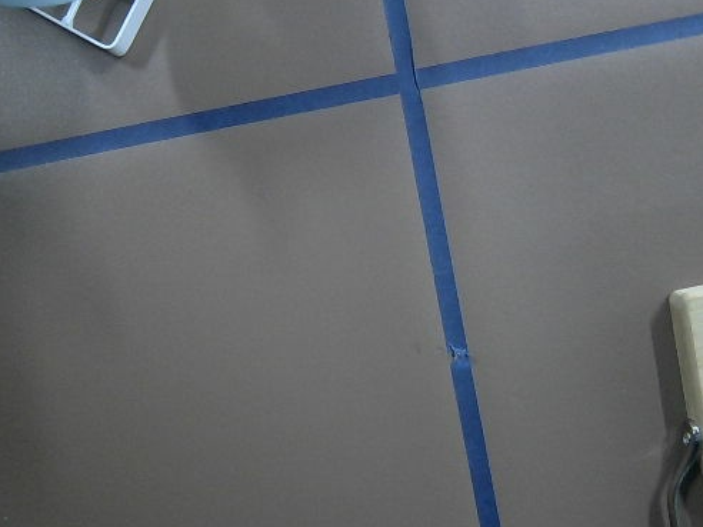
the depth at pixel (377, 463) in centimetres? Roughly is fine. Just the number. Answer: 32
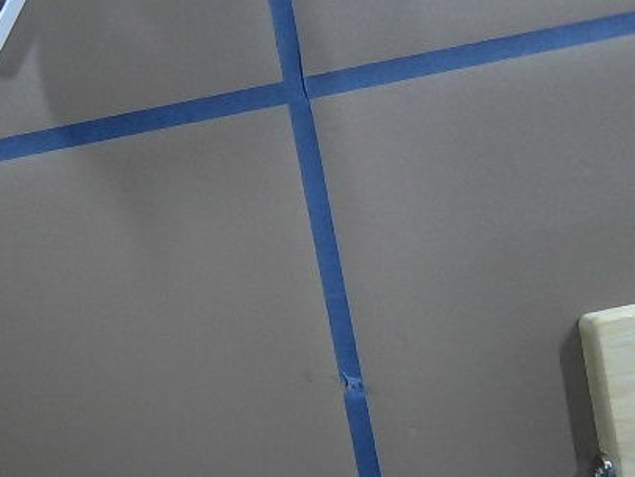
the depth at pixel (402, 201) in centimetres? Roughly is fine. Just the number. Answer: 33
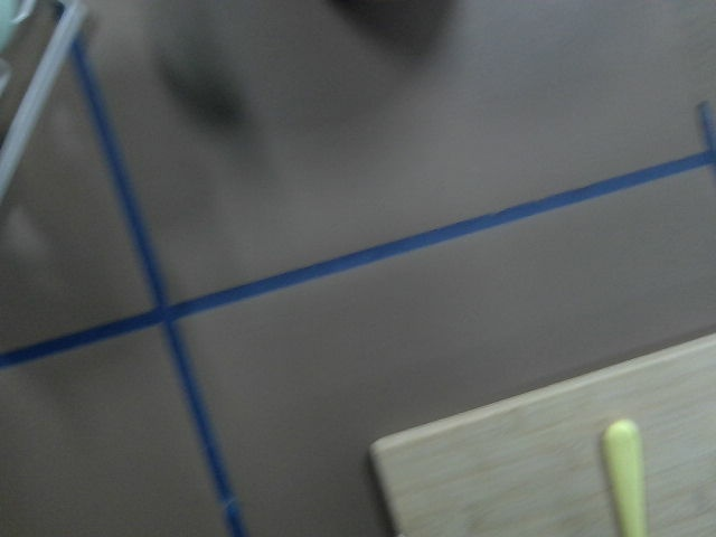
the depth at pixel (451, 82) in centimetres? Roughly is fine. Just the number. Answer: 35
